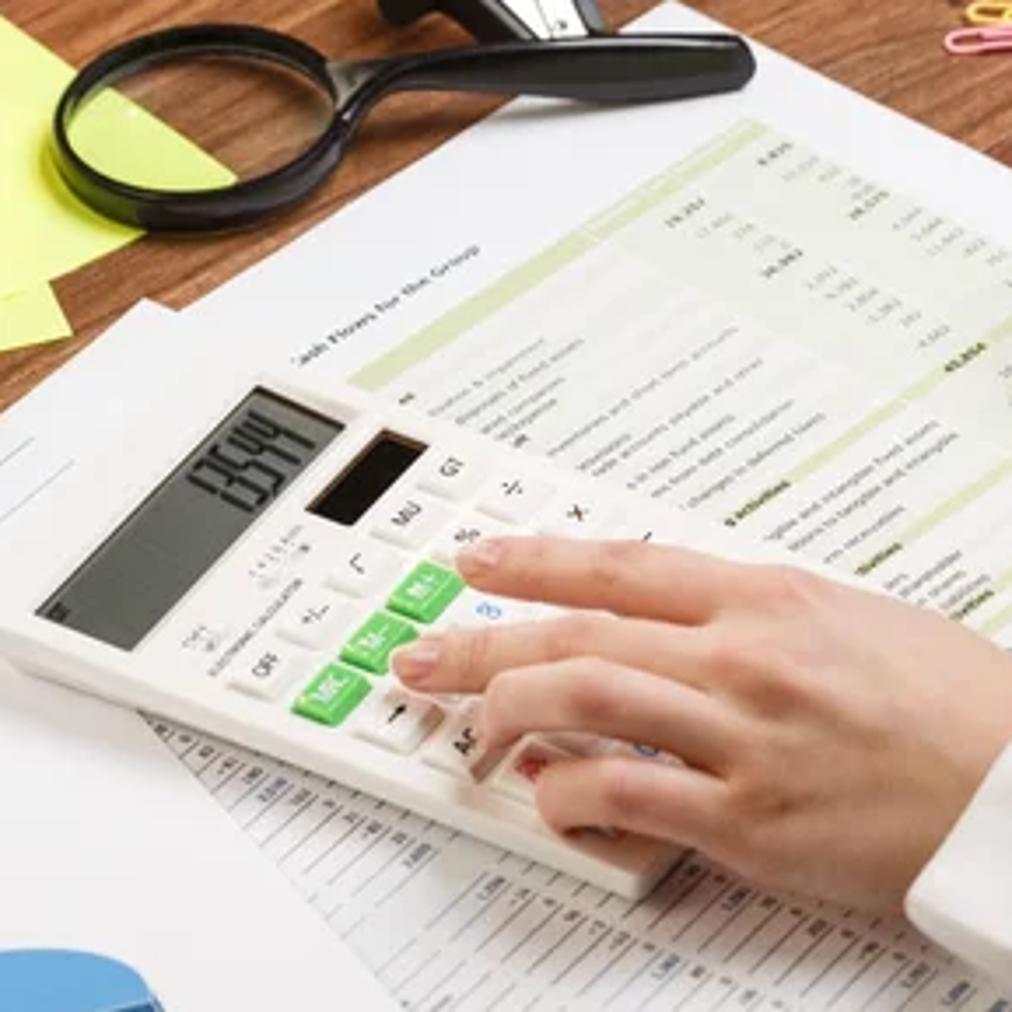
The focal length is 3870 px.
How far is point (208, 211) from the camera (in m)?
0.866
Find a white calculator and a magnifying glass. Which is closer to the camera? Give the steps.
White calculator: at (309, 590), depth: about 77.6 cm
Magnifying glass: at (320, 110), depth: about 89.8 cm
Comparison: 77.6 < 89.8
Answer: white calculator
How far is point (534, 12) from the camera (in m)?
0.916
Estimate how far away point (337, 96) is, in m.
0.893
